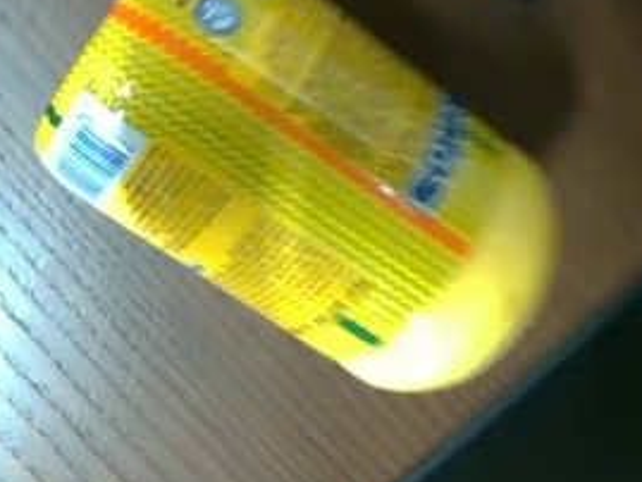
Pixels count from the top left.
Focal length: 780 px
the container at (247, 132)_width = 2.1 in
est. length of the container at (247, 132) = 3.6 in
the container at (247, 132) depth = 5.1 in
